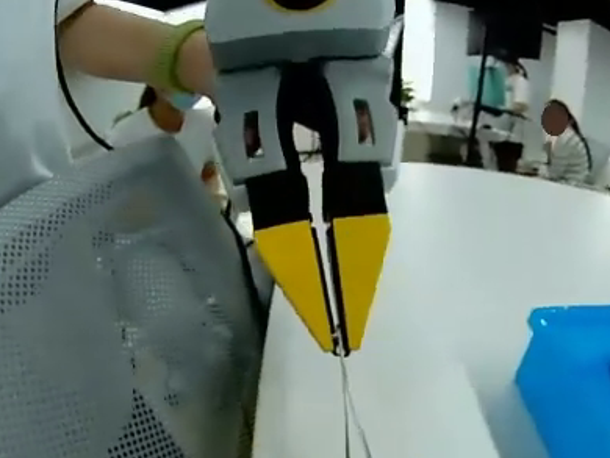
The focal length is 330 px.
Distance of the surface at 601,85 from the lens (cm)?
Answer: 243.0 cm, roughly.
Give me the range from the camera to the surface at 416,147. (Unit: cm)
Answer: Approximately 293.4 cm.
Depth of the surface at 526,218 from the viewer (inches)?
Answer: Depth: 16.5 in.
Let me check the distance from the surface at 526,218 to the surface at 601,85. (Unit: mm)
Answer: 4023 mm or so.
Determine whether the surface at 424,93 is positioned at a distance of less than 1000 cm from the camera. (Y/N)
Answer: Y
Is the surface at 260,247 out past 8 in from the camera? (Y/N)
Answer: N
